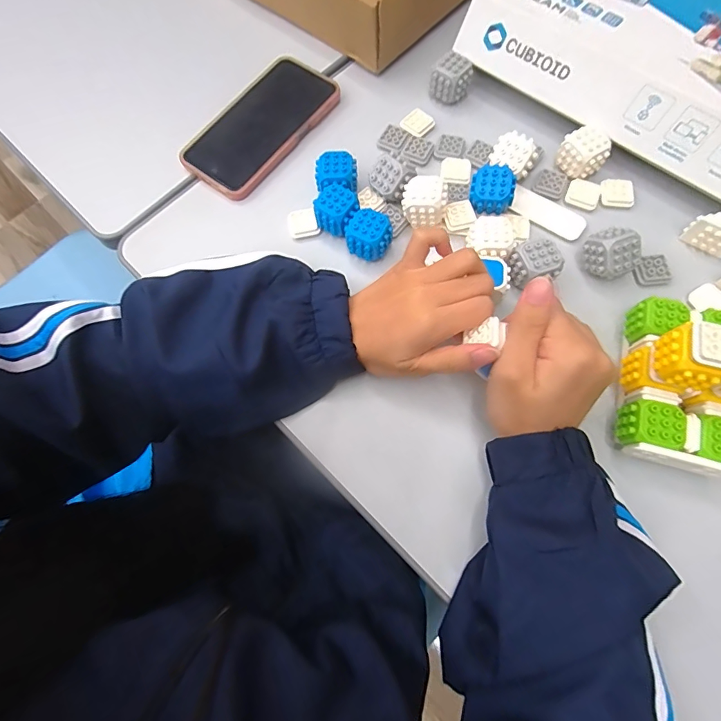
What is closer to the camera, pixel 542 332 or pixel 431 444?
pixel 542 332

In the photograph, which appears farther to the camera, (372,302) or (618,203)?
(618,203)

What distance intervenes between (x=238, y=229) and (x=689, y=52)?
0.429 meters

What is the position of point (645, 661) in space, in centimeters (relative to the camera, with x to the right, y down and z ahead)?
(15.9, 16.7, 23.7)

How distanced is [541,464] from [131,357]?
0.288 meters

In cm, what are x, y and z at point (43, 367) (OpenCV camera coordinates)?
(-22.4, 0.5, 29.3)

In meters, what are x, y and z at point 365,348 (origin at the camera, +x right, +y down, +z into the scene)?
(0.003, -0.009, 0.305)

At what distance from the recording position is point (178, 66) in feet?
3.436

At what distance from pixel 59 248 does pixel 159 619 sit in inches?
28.29

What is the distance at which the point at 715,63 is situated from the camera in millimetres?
347

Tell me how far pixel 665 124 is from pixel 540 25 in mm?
143

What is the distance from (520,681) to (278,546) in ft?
0.724

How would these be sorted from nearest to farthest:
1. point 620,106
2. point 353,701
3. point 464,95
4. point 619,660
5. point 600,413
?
point 619,660 → point 353,701 → point 600,413 → point 620,106 → point 464,95

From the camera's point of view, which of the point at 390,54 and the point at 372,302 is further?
the point at 390,54

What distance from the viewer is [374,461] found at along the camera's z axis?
0.339 metres

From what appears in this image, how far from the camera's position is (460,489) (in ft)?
1.059

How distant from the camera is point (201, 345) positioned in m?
0.298

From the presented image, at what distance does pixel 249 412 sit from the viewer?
321 mm

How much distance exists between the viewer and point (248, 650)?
0.238 meters

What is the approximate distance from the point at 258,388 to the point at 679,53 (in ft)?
1.477

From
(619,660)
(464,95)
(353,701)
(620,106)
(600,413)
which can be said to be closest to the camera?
(619,660)

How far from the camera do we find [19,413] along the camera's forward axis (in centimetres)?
26.7

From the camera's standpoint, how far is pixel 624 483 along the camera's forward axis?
304mm
